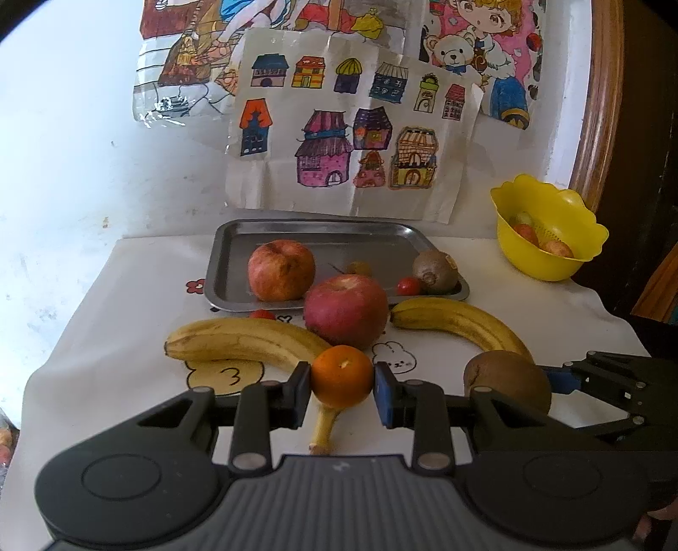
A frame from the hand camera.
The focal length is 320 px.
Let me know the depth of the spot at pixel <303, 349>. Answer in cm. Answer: roughly 22.3 cm
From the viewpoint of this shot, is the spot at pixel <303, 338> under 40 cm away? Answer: yes
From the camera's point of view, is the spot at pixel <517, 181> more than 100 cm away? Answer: no
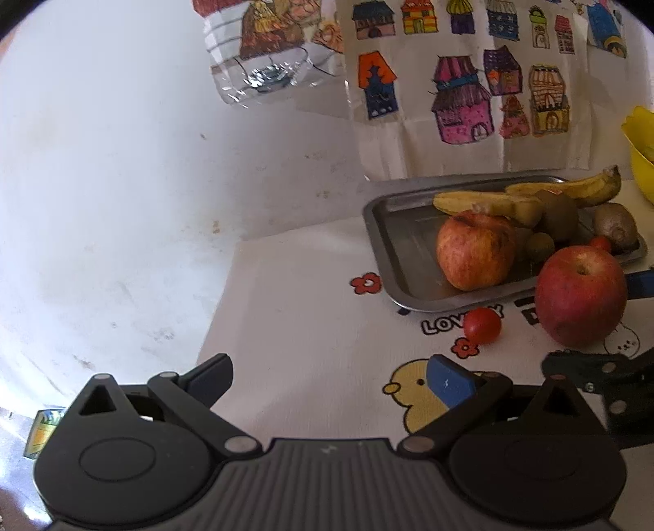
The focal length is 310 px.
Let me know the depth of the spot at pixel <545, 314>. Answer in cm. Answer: roughly 15.0 cm
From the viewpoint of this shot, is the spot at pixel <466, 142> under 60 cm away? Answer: yes
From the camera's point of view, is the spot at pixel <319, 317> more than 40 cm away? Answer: no
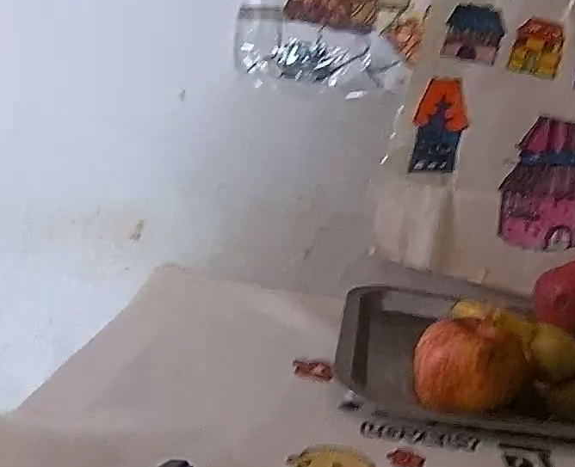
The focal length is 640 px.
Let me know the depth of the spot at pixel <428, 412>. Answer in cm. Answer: roughly 34.0 cm
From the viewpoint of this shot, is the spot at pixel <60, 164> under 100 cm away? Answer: yes
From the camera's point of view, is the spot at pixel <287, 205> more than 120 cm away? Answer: no
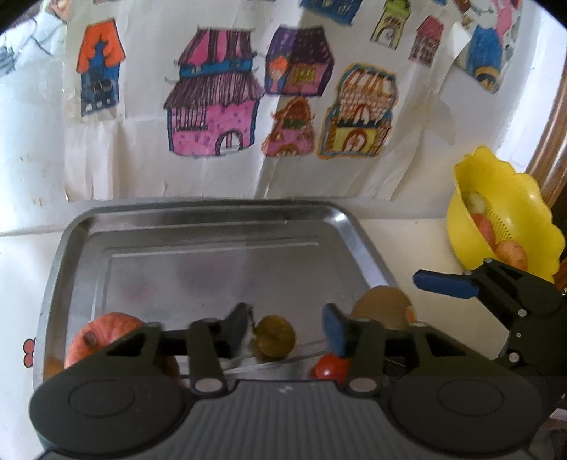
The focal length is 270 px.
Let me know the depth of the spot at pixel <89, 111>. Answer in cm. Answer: roughly 14.8 cm
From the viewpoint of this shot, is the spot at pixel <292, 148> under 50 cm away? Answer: yes
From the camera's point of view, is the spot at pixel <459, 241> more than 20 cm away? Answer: yes
